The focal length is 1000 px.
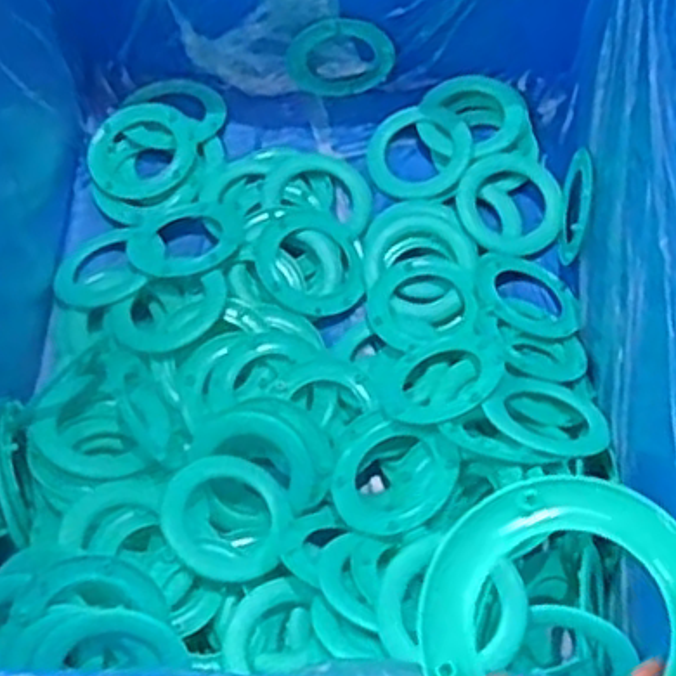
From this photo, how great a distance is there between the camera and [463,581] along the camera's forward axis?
35.3 cm

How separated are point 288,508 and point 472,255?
0.983ft

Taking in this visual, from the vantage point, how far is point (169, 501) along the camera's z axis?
776 millimetres

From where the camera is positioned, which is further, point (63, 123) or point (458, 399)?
point (63, 123)

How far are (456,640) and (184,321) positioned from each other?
587mm

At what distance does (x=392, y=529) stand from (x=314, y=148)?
423 millimetres

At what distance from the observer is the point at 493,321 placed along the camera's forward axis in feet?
2.87

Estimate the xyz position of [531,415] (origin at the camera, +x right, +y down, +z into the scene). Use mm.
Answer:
(158, 63, 806)

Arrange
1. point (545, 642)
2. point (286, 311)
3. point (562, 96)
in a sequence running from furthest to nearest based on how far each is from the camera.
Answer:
point (562, 96) > point (286, 311) > point (545, 642)

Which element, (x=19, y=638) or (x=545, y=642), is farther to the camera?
(x=545, y=642)

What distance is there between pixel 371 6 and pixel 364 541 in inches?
20.11

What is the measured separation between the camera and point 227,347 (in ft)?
2.87

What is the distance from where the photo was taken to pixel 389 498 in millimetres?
798

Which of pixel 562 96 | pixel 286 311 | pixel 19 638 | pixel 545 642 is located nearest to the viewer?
pixel 19 638

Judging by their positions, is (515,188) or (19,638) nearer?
(19,638)

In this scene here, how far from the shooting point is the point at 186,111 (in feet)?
3.45

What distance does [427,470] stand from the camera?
794 millimetres

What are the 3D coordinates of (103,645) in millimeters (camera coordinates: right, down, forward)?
(-165, 217, 711)

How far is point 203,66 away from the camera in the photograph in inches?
40.63

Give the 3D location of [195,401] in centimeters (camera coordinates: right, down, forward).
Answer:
(-12.1, 5.4, 85.6)

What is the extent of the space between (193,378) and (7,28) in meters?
0.32

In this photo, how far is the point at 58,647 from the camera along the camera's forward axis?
2.316 ft

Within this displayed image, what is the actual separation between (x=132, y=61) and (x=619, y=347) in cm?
58.4
